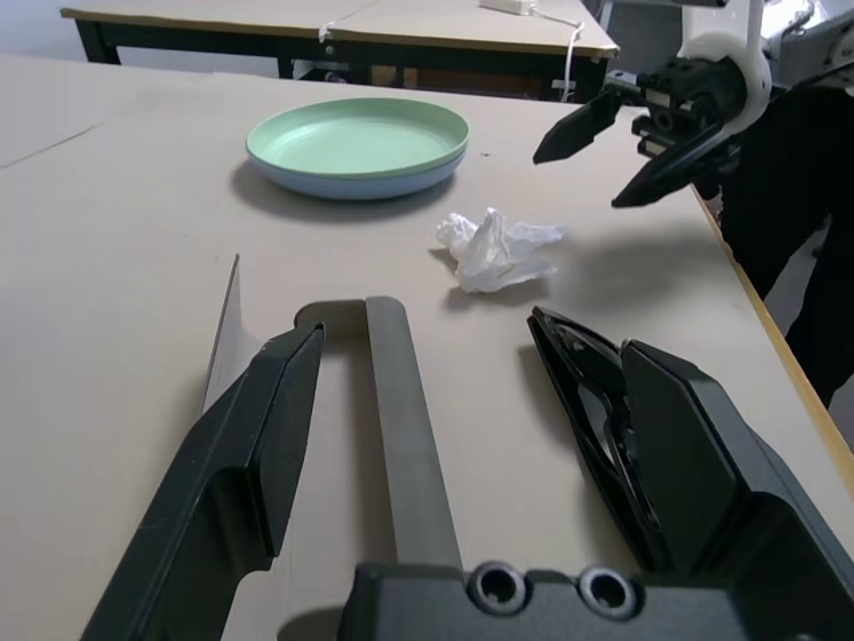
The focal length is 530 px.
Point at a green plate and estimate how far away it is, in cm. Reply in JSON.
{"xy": [356, 136], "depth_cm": 50.9}
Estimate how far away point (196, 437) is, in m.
0.08
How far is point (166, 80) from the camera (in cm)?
66.2
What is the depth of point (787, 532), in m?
0.07
